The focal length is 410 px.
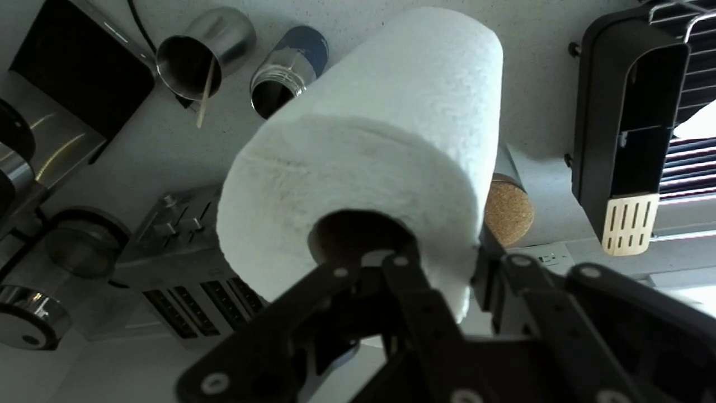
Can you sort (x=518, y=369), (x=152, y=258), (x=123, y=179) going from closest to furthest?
1. (x=518, y=369)
2. (x=152, y=258)
3. (x=123, y=179)

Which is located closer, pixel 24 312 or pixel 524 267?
pixel 524 267

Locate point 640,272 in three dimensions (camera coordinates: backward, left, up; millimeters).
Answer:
(-743, -506, -126)

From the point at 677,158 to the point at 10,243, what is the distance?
1167 millimetres

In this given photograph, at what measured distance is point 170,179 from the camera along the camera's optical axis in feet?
2.625

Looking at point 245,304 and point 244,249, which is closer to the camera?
point 244,249

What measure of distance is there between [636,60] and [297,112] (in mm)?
442

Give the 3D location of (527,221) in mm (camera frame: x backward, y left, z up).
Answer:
(-540, -219, -24)

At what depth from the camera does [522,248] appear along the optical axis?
84.2 cm

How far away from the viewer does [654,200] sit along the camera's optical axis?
1.737ft

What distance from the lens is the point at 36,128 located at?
635mm

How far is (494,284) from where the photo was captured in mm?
139

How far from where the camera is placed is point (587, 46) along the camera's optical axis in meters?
0.531

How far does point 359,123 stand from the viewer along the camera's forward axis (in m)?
0.129

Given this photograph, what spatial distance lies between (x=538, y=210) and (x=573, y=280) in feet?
2.361

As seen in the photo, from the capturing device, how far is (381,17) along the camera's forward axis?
599mm

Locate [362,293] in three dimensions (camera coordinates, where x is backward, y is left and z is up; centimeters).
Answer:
(-12.0, 0.0, -2.6)

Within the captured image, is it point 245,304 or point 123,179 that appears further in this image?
point 123,179

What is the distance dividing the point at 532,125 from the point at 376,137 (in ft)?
2.057

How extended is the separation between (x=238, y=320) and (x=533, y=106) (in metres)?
0.622

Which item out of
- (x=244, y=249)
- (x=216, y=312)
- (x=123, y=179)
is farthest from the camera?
(x=123, y=179)

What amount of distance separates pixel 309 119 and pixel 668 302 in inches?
4.45

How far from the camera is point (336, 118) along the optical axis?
130 millimetres
